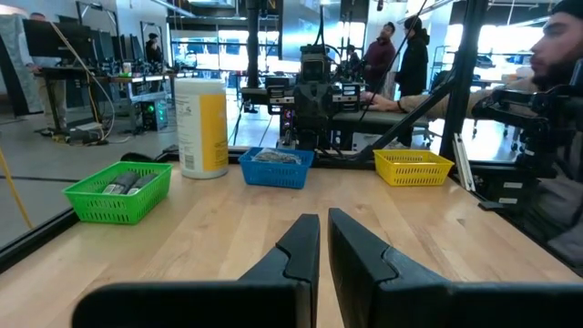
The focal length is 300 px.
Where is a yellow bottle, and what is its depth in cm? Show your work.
Pixel: (201, 128)
Opposite edges: (199, 78), (203, 179)
Span in the image = sqrt((203 - 199)**2 + (179 - 78)**2) = 101 px
Actual span ~ 20.7 cm
Distance = focal length * actual span / span in the image = 300 * 20.7 / 101 = 61.5 cm
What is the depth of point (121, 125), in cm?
395.9
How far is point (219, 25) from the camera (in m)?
3.899
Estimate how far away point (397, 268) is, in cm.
6.3
